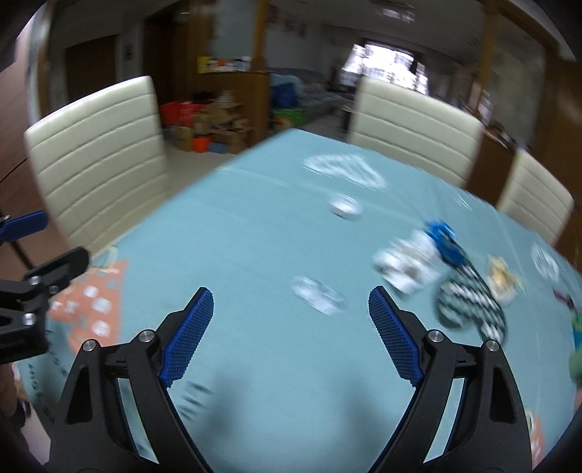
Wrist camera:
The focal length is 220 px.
### Could you estimate how far pixel 151,162 is from the camera? Use a full sentence.
The camera's distance to pixel 151,162 comes out to 0.54 m.

### Find the distance between pixel 446,83 and the camera. Use a full sentence.
From where the picture was taken, pixel 446,83 is about 3.23 m away.

### Estimate depth: pixel 194,126. Use a full sentence.
The camera depth at pixel 194,126 is 2.03 m.

### For this image, determine the depth of pixel 192,155. Use a full sentence.
In camera coordinates, pixel 192,155 has a depth of 2.12 m.

### What's the straight distance from pixel 446,83 over to pixel 194,126? Use a full sentence.
The distance of pixel 446,83 from pixel 194,126 is about 5.14 m.

### Depth of pixel 170,162 from the viewer? Use a full sentence.
Along the camera's viewing axis, pixel 170,162 is 2.00 m out.

